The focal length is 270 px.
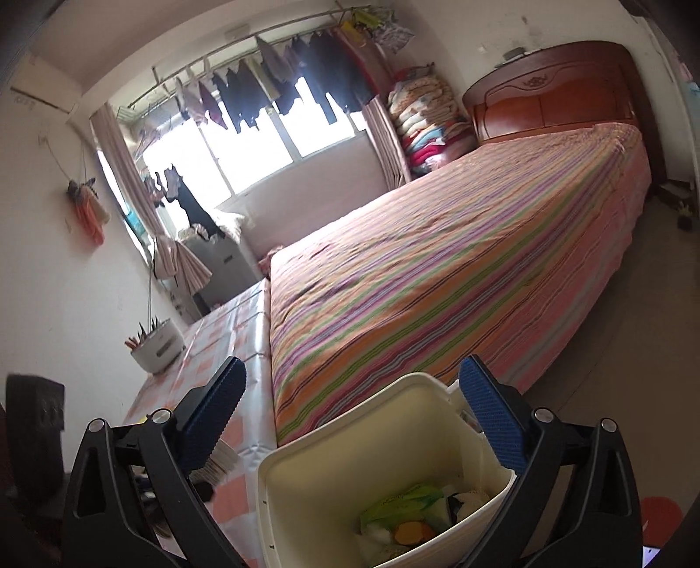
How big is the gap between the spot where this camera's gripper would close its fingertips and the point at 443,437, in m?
0.212

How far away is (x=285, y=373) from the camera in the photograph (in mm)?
406

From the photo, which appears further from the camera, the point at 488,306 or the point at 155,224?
the point at 155,224

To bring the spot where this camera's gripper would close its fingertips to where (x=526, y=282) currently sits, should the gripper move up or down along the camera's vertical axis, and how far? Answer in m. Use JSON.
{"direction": "up", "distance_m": 0.042}

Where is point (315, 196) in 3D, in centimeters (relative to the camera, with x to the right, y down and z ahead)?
(-38.7, -94.9, 273.9)

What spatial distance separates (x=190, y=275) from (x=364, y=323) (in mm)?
1772

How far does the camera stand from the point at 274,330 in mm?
600

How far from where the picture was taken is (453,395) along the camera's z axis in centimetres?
21.8

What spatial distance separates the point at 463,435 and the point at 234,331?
2.164ft

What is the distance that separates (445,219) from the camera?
0.664 meters

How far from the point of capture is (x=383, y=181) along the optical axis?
2.882 m

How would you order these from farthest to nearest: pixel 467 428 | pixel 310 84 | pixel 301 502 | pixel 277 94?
pixel 310 84 > pixel 277 94 > pixel 301 502 > pixel 467 428

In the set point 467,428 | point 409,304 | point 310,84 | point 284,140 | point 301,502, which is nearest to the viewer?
point 467,428

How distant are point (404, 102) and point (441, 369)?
8.557ft

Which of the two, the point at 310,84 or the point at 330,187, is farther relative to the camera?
the point at 330,187

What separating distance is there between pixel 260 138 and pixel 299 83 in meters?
0.729

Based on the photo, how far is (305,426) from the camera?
34.0 centimetres

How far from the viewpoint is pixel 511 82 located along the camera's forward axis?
51.94 inches

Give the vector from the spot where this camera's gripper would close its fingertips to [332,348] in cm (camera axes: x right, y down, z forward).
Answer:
(-3.0, 5.6, 26.1)

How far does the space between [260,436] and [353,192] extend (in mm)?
2823

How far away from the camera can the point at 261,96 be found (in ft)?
5.987

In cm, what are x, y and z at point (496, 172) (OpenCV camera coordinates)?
(58.3, -46.0, 90.7)

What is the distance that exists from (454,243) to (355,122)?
280.4 cm

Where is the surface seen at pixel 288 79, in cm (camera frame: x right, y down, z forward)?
(-52.4, -169.1, 167.9)

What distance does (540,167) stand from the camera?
0.711 metres

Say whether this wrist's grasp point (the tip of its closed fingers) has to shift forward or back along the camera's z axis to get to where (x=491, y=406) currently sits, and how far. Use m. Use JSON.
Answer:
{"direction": "back", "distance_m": 0.052}

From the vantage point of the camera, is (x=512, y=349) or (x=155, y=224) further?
(x=155, y=224)
